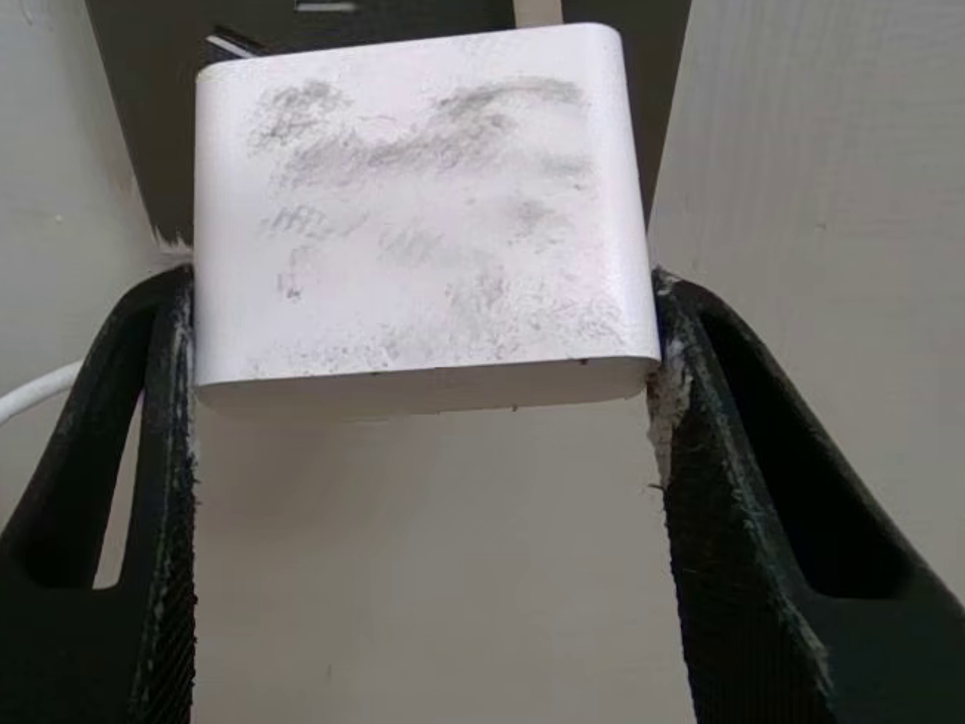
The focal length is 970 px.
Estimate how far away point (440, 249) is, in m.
0.12
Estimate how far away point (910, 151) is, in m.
0.16
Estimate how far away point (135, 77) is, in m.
0.16
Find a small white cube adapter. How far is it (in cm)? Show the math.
Location: (422, 267)
Endpoints: (194, 251), (640, 206)
Apparent span = √((640 - 194)² + (251 - 206)²) = 448 px
True span ≈ 5.7 cm
Depth = focal length · true span / apparent span = 970 · 5.7 / 448 = 12.3 cm
